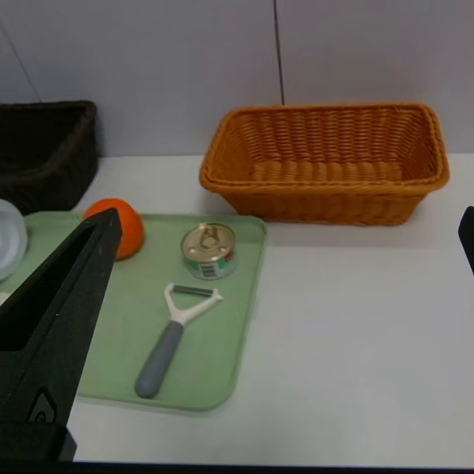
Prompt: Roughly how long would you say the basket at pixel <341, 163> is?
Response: It comes to about 0.287 m.

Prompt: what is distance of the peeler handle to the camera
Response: Roughly 0.415 m.

